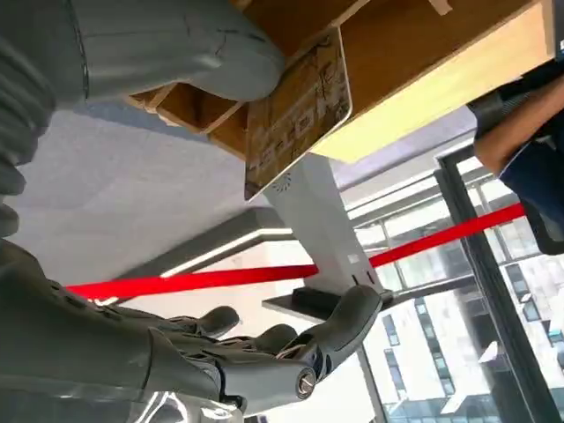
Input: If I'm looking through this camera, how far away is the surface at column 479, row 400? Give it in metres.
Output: 3.167 m.
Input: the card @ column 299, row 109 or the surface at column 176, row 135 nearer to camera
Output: The card @ column 299, row 109.
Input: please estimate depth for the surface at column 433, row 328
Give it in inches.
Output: 131.8 in.
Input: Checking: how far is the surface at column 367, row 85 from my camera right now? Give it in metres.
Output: 0.144 m.
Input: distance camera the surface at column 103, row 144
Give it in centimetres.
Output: 198.7 cm.
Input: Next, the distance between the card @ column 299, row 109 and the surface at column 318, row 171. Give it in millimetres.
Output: 1319 mm.
